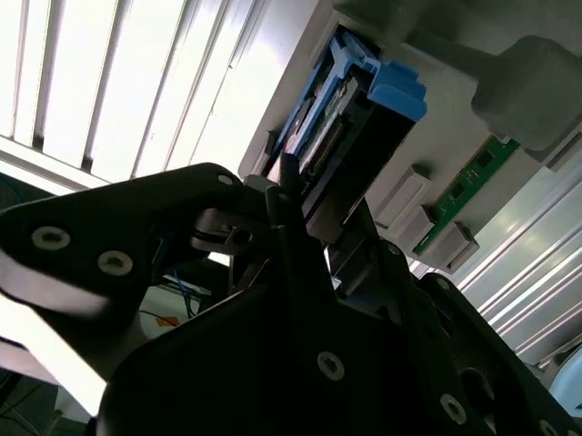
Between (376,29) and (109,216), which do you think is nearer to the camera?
(109,216)

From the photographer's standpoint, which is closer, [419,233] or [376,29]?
[376,29]

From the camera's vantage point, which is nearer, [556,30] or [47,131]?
[556,30]

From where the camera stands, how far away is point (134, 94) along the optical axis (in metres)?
0.265

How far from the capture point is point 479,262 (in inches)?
13.12

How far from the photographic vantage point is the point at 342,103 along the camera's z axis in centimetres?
11.4

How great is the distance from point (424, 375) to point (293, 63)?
0.221 m

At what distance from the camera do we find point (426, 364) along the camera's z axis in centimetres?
7.3

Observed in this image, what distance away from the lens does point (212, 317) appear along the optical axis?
0.074 meters

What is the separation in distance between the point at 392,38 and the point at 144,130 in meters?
0.193

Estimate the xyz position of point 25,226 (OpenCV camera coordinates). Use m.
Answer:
(-0.050, 0.002, 0.067)

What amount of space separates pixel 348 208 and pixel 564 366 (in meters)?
0.373

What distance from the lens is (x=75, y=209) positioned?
3.01 inches

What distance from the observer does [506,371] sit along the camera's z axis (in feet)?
0.301

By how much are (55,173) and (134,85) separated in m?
0.111

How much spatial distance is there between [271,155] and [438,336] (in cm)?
19.4

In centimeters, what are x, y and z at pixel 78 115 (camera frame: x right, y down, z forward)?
(-16.3, -7.7, 27.5)

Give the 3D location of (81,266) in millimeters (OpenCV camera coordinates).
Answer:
(-38, 9, 66)

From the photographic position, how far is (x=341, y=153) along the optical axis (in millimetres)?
113

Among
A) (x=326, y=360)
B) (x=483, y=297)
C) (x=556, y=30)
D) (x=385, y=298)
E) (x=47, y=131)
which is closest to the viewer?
(x=326, y=360)

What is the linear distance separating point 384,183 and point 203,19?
0.176 m

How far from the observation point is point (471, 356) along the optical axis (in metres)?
0.098

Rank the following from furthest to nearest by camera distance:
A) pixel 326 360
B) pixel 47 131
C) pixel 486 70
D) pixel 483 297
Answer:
pixel 483 297
pixel 47 131
pixel 486 70
pixel 326 360
